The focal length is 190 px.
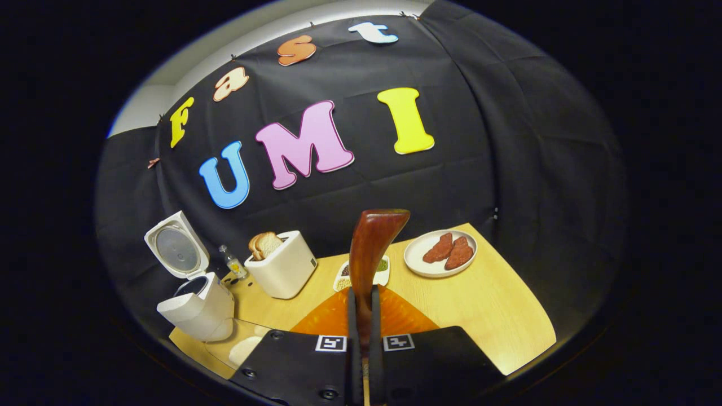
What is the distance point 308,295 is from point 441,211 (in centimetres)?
58.5

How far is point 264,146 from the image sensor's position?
63.0 centimetres

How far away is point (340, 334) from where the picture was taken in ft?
0.22

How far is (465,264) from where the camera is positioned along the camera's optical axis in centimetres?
34.0

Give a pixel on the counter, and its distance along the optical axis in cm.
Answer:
(484, 316), 20.1 cm

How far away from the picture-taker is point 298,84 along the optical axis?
546 mm

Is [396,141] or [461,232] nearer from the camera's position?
[461,232]

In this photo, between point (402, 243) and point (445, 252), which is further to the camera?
point (402, 243)

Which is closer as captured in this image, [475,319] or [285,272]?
[475,319]

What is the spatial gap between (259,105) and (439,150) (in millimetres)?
777

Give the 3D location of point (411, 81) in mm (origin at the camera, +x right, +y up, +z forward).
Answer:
(197, 562, 529)

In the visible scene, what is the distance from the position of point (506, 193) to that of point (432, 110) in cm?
48.6

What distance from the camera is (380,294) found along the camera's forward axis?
11.3 centimetres

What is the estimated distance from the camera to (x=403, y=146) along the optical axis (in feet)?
2.00

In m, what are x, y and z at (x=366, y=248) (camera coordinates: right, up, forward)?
(0.003, -0.027, 0.101)

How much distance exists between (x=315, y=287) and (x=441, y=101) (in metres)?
0.87

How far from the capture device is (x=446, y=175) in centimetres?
63.2

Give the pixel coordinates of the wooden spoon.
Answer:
[369,248]

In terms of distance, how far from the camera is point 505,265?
289mm
